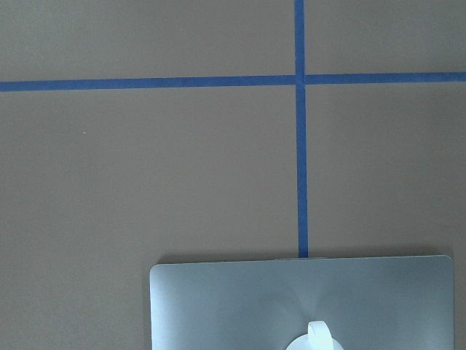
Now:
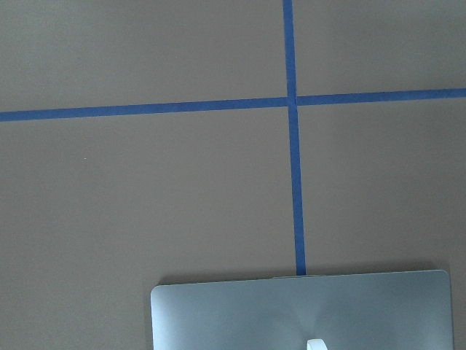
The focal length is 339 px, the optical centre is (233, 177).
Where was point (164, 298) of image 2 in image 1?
[163, 277]
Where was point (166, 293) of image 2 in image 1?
[165, 272]
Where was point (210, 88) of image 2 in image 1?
[216, 63]
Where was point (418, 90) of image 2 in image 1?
[429, 73]
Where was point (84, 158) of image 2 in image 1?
[84, 132]
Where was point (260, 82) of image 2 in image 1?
[267, 58]
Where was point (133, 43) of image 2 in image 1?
[137, 13]
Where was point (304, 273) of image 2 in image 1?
[306, 255]
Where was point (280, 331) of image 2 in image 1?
[281, 313]
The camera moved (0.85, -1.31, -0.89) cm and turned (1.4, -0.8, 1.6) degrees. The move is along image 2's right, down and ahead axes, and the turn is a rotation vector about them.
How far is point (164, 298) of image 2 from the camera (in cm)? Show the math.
Same point in image 1: (163, 277)
Lens distortion: small
Without the rotation = (163, 277) rotated by (-1.4, 0.8, -1.6) degrees = (170, 288)
Parallax in y = 288 - 298 = -10 px
Pixels from centre = 288 - 177 = 111 px
Depth = (focal length × move down - pixels from centre × move ahead) / parallax = (339 × (-1.31) - 111 × (-0.89)) / (-10) = (-444.09 - (-98.79)) / (-10) = -345.3 / (-10) = 34.5 cm
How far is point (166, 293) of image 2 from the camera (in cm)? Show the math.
Same point in image 1: (165, 272)
Lens distortion: small
Without the rotation = (165, 272) rotated by (-1.4, 0.8, -1.6) degrees = (172, 283)
Parallax in y = 283 - 293 = -10 px
Pixels from centre = 283 - 177 = 106 px
Depth = (focal length × move down - pixels from centre × move ahead) / parallax = (339 × (-1.31) - 106 × (-0.89)) / (-10) = (-444.09 - (-94.34)) / (-10) = -349.75 / (-10) = 35.0 cm
